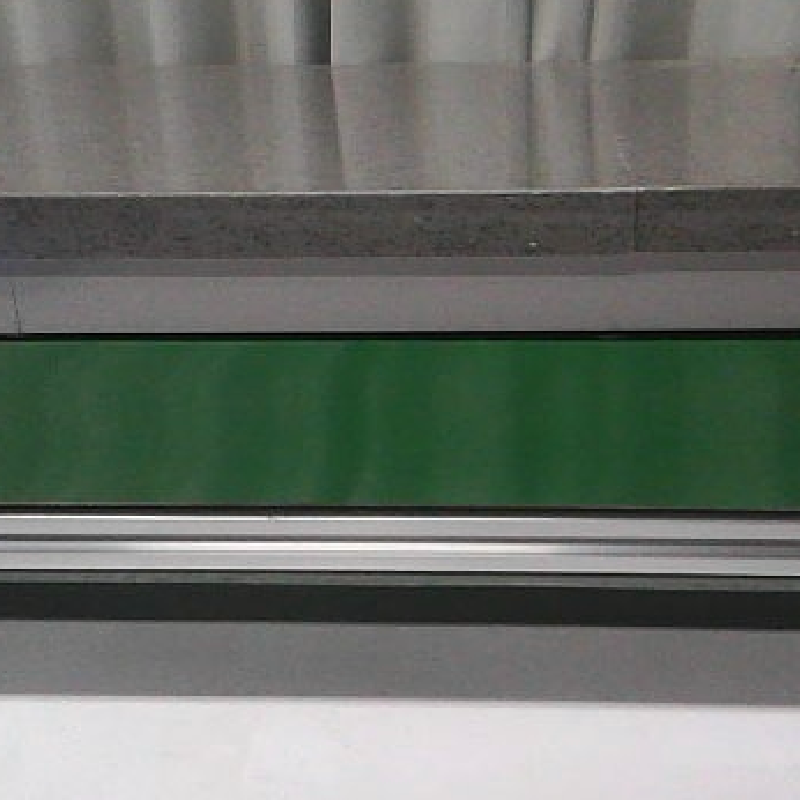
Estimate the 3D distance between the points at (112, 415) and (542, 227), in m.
0.308
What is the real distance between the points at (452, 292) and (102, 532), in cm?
36.2
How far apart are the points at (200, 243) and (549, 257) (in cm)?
20.5
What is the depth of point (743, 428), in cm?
40.4
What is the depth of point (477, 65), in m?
1.217
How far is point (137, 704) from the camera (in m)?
0.379
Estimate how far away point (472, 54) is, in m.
1.213
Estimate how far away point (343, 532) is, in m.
0.366
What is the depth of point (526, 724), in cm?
36.6
